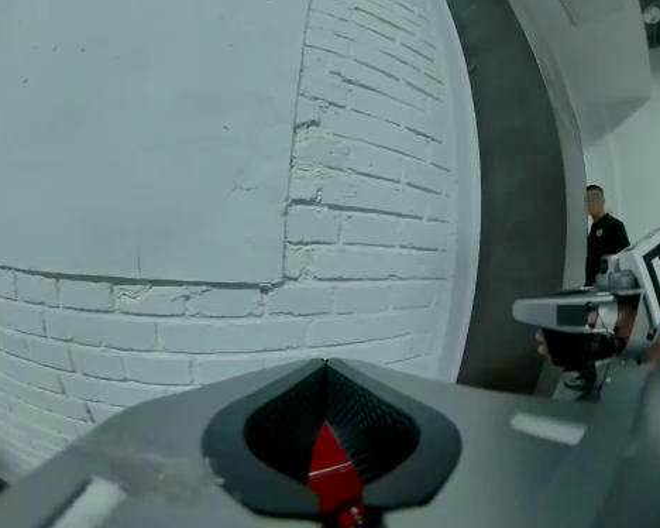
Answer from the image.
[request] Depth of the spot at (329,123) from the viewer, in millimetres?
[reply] 312 millimetres
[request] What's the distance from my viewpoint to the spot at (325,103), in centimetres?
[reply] 30.3 centimetres
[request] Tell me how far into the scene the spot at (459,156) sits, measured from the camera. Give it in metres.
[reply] 0.424 metres
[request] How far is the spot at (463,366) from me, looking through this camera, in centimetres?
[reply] 47.5 centimetres
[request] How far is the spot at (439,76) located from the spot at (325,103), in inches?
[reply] 14.1 inches
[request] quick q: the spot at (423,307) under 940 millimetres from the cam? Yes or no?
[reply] yes
